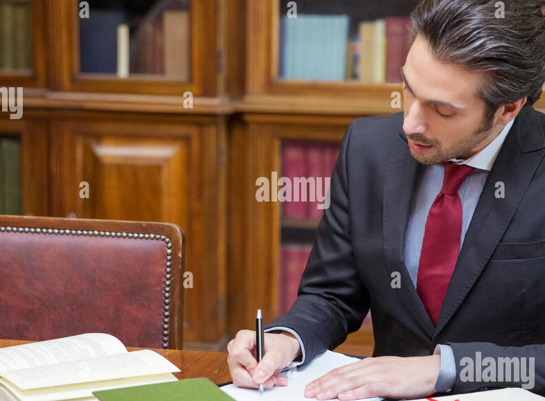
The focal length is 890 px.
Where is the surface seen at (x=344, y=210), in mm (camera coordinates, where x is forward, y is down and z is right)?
(1729, 20, 140)

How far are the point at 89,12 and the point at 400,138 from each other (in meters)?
1.94

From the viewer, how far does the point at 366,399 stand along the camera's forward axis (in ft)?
3.97

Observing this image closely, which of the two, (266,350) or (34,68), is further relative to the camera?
(34,68)

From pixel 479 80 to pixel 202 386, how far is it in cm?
67

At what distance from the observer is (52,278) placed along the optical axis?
1.73 m

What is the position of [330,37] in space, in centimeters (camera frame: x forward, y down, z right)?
(329, -60, 21)

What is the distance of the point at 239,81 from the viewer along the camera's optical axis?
3360 mm

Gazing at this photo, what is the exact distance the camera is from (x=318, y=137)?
324 centimetres

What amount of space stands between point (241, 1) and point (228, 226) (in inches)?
32.6

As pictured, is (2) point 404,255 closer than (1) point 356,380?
No

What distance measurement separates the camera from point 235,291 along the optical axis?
3379 mm

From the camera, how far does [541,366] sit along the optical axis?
4.18ft

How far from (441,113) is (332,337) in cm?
44

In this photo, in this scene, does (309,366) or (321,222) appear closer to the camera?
(309,366)

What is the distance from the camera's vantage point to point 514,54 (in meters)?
1.42

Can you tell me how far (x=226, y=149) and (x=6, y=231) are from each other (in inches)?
63.2

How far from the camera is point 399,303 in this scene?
1624 mm

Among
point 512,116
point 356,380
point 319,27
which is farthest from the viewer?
point 319,27

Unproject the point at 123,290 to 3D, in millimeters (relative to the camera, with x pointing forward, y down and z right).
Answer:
(1706, 172, -284)

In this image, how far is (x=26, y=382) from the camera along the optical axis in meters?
1.14

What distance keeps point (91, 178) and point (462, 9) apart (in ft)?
7.02

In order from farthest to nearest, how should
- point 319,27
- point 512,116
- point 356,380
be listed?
1. point 319,27
2. point 512,116
3. point 356,380
